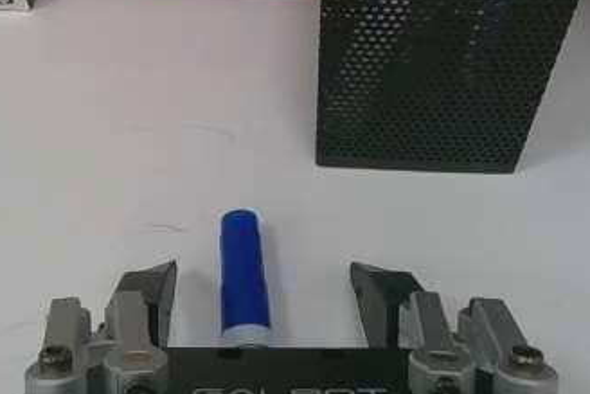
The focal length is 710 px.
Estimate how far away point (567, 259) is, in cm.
22.9
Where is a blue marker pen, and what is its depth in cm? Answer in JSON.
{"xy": [240, 268], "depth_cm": 21.7}
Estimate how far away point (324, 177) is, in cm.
25.9
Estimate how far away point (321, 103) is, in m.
0.24
